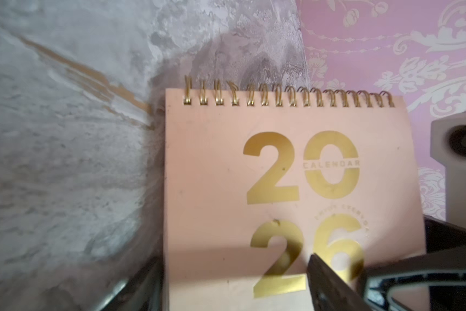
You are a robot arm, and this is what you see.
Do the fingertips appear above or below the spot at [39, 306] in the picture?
The fingertips appear above the spot at [39, 306] in the picture.
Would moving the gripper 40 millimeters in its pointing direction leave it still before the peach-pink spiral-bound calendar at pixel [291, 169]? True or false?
False.
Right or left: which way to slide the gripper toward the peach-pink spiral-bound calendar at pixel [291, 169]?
Right, I think.
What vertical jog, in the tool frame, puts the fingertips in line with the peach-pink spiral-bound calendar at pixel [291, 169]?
Move 37 millimeters up.
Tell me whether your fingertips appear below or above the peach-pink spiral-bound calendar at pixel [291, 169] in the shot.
In the shot, the fingertips are below the peach-pink spiral-bound calendar at pixel [291, 169].
